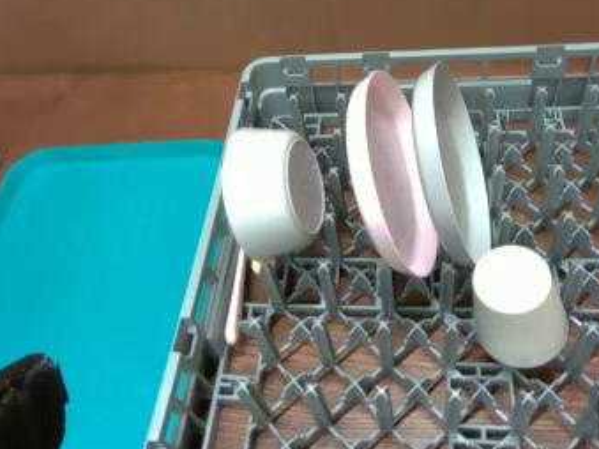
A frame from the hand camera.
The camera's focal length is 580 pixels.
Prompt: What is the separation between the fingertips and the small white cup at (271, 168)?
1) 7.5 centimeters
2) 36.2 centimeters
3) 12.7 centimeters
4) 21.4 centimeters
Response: 2)

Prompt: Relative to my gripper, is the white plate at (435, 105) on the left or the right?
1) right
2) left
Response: 1)

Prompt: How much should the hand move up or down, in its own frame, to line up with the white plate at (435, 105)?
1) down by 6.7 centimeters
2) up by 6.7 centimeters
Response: 1)

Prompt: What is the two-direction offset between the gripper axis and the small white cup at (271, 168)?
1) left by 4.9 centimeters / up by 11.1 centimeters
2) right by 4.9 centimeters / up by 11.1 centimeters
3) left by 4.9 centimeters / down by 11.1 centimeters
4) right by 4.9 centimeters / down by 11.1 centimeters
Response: 3)

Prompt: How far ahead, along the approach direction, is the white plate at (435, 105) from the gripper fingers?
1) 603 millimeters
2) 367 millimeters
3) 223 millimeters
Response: 2)

